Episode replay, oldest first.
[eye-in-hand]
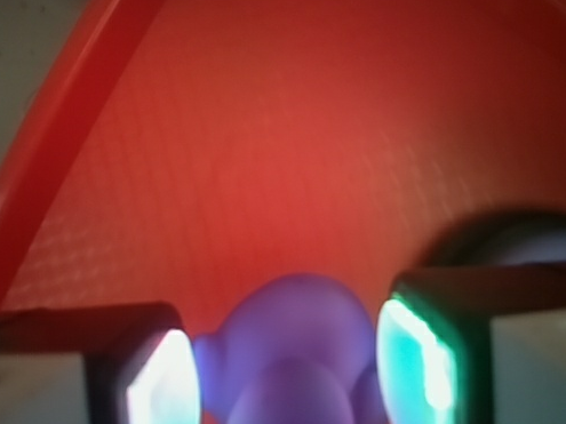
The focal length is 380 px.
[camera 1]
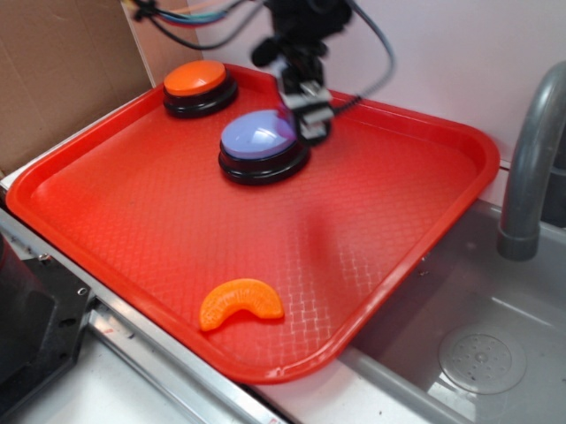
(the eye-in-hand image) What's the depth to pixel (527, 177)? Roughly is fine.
14 cm

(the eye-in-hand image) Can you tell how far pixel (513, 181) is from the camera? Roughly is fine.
14 cm

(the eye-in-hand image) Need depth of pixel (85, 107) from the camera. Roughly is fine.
14 cm

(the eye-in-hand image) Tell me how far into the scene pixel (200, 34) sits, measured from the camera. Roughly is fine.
14 cm

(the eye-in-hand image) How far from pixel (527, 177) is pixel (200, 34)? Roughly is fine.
14 cm

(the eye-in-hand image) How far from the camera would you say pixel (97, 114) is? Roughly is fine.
15 cm

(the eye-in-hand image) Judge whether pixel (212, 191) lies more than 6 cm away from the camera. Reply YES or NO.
YES

